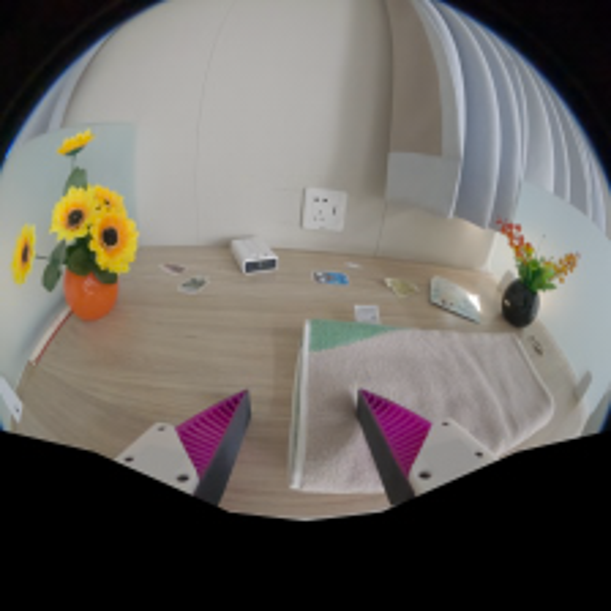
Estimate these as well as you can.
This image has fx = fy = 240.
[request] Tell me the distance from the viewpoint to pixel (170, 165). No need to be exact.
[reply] Estimated at 38 centimetres.
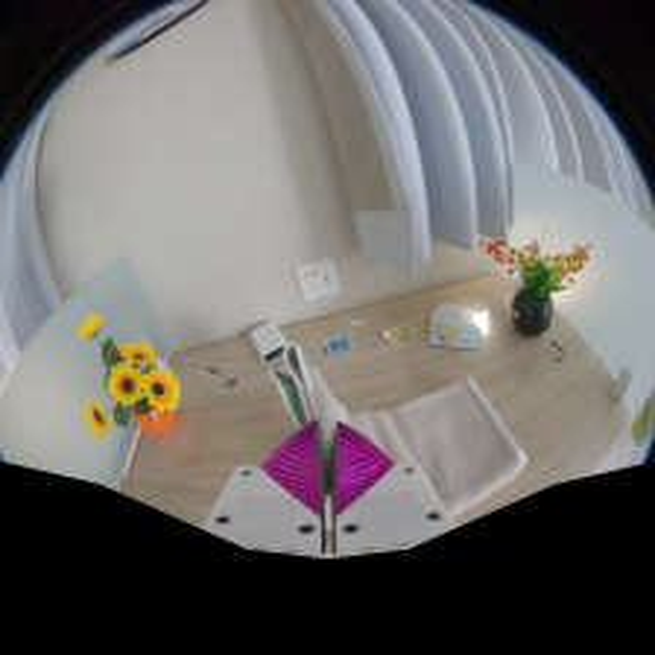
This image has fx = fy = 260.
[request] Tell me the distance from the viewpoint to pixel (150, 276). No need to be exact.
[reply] Estimated at 51 centimetres.
